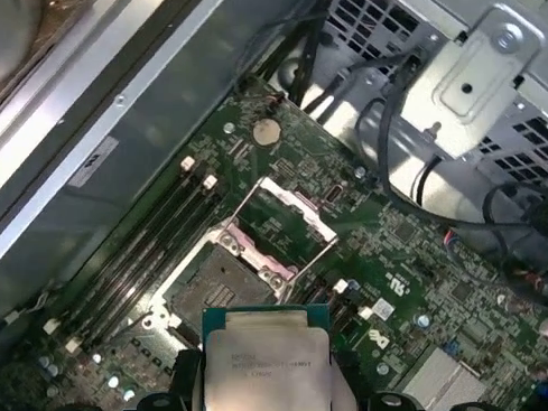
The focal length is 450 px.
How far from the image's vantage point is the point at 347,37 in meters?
0.329

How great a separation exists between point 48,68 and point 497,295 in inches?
15.07

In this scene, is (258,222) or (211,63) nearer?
(211,63)

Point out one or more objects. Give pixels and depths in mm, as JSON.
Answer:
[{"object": "raised cover", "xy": [299, 206], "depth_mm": 321}]

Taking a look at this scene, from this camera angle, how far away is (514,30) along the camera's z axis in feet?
0.832

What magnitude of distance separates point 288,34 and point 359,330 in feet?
0.751

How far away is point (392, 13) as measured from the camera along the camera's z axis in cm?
27.1

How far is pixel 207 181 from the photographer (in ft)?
0.999

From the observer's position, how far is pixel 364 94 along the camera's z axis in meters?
0.346

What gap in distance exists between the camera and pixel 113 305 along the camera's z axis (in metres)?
0.312

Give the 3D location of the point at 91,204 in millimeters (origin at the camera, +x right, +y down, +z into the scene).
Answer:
(-105, -1, 248)

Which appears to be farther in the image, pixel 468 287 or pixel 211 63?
pixel 468 287

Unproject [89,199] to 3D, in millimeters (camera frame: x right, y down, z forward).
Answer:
(-102, -3, 239)

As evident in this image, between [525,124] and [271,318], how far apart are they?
0.211 m

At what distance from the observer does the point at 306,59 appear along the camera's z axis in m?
0.340

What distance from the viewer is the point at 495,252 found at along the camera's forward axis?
13.39 inches

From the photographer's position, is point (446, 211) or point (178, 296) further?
point (446, 211)

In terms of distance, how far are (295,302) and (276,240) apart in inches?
1.82
